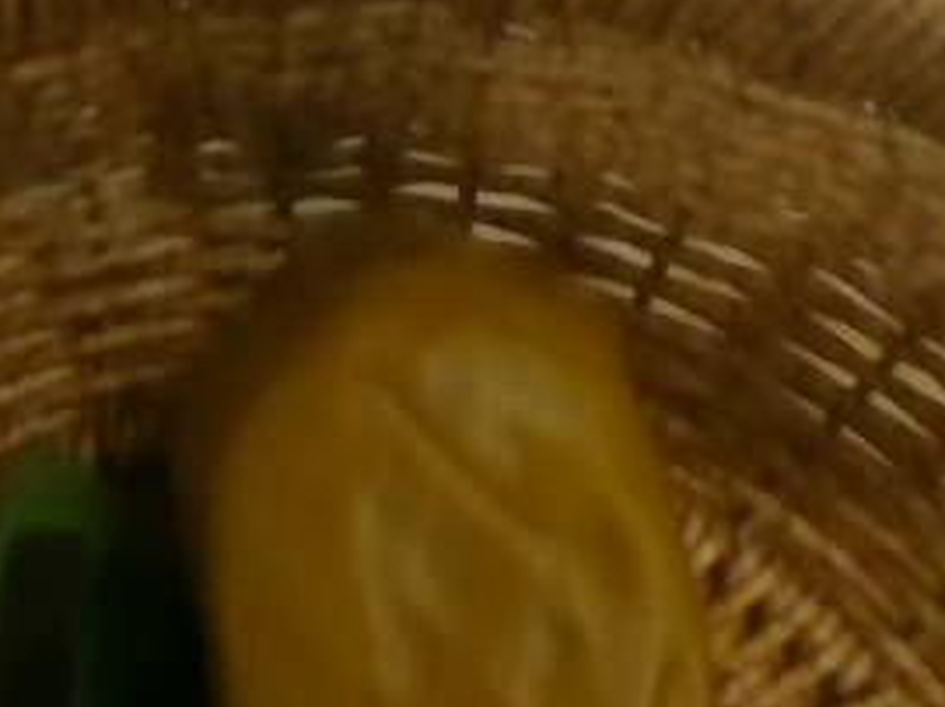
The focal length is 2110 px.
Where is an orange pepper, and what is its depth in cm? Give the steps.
Location: (477, 586)
Edge pixels: (207, 628), (691, 570)
Size in the image = √((691 − 207)² + (628 − 570)²) = 487 px
True size ≈ 4.5 cm
Depth = focal length × true size / size in the image = 2110 × 4.5 / 487 = 19.5 cm
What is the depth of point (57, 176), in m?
0.229
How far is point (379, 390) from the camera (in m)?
0.195
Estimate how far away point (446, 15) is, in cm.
20.7
